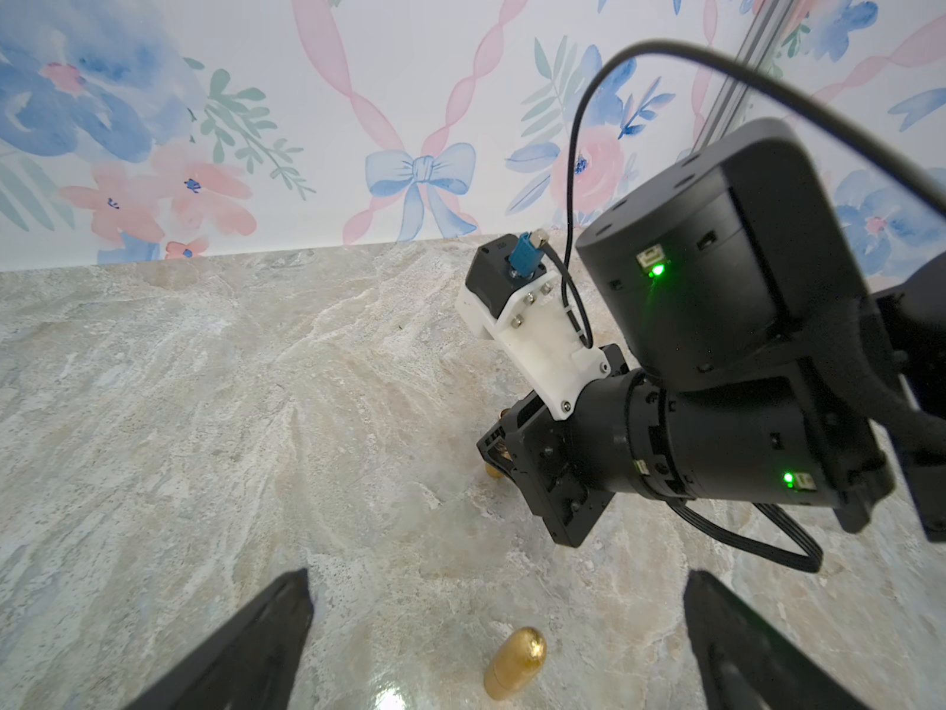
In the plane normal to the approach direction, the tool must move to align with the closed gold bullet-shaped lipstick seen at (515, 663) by 0.8cm to the right and 10.8cm down.
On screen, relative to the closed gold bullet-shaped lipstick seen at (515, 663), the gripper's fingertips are higher.
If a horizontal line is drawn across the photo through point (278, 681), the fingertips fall above it.
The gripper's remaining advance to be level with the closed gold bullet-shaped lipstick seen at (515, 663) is 4.0cm.
